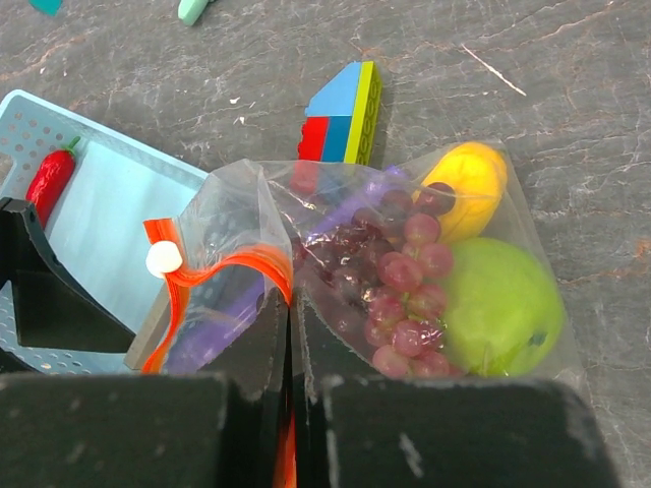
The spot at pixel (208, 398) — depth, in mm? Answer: 33mm
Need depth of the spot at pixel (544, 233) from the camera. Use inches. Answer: 12.1in
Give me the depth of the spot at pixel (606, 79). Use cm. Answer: 32.0cm
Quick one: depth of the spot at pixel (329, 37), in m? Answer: 0.406m
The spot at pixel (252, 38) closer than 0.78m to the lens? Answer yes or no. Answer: yes
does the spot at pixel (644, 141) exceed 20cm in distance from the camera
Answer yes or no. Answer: yes
